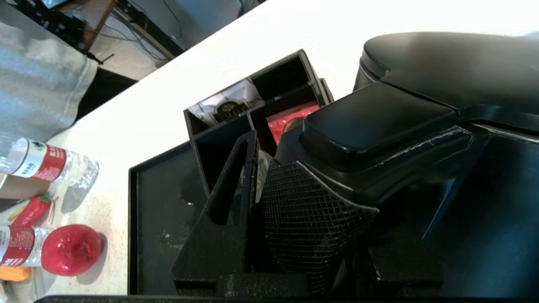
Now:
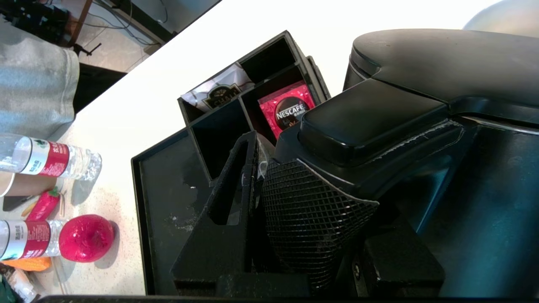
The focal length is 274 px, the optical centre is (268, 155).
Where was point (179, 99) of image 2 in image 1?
[185, 111]
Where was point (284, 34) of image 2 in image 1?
[299, 53]
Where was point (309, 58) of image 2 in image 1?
[322, 80]
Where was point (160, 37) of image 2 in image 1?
[171, 53]
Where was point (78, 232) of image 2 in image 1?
[64, 242]
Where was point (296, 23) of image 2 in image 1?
[310, 45]
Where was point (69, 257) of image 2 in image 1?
[50, 269]
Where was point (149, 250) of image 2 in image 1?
[137, 268]
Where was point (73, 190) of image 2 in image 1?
[66, 196]
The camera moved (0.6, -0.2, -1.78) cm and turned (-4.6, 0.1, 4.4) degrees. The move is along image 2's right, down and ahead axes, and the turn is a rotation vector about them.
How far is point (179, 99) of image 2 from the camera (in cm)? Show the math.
Match in image 1: (185, 111)
Lens distortion: small
Without the rotation = (185, 111) rotated by (4.6, -0.1, -4.4) degrees = (179, 95)
Disparity in y = 95 - 99 = -4 px, too small to triangulate
Depth: about 35.7 cm
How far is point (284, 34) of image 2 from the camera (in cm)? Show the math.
Match in image 1: (299, 53)
Lens distortion: small
Without the rotation = (299, 53) rotated by (4.6, -0.1, -4.4) degrees = (291, 25)
Disparity in y = 25 - 34 = -9 px, too small to triangulate
Depth: about 31.6 cm
